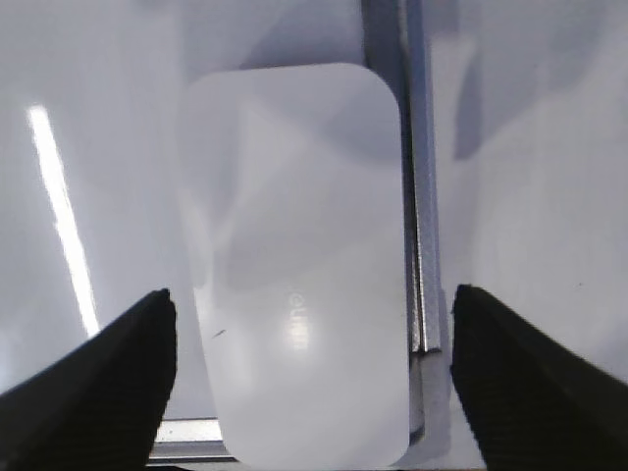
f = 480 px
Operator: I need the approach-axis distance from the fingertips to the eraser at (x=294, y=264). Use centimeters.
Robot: 1.8
